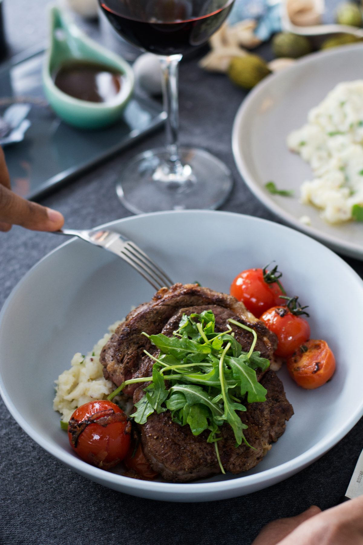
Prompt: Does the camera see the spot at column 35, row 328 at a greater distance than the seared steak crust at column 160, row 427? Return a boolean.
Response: True

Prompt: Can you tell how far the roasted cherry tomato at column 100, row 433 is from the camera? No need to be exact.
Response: About 0.43 metres

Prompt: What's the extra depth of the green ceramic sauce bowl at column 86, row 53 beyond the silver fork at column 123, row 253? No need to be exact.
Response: About 0.20 metres

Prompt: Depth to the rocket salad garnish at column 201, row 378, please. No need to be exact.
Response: About 0.43 metres

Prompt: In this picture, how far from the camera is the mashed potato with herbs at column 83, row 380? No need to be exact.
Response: About 0.47 metres

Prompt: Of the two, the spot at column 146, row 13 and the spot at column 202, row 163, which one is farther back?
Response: The spot at column 202, row 163

